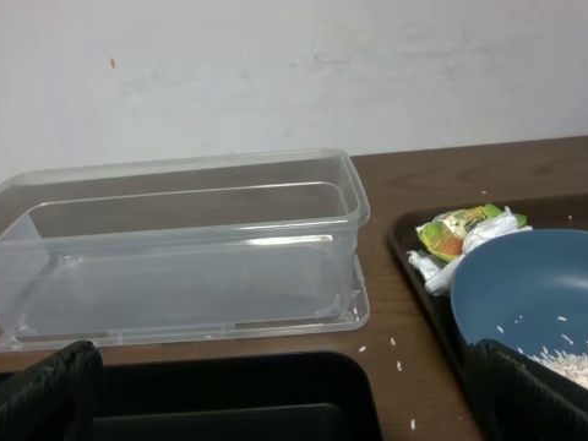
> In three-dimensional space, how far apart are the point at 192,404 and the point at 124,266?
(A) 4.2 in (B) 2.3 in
(A)
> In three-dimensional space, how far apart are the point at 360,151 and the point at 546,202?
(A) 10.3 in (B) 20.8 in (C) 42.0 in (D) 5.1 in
(A)
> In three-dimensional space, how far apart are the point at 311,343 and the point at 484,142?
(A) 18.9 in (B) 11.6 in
(A)
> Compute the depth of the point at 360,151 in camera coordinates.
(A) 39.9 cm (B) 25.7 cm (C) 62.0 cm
(C)
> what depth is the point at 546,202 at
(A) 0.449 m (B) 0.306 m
(A)
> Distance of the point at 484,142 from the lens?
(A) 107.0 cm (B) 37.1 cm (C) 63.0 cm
(C)
